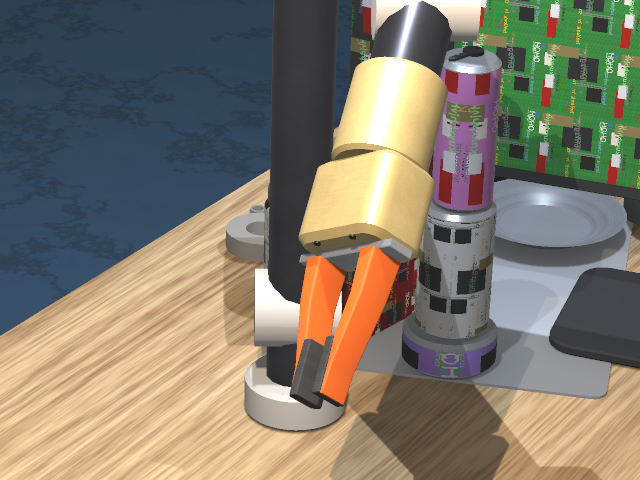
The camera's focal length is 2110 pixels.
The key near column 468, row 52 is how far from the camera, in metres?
1.77 m.

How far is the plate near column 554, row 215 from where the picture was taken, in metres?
2.16 m.

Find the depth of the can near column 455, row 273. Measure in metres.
1.82 m.

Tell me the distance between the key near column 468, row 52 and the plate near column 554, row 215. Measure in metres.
0.43 m.

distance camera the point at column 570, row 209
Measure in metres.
2.18 m.

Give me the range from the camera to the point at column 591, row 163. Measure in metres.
1.91 m.

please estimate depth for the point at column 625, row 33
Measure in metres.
1.85 m.

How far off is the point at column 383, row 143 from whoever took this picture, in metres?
1.39 m.

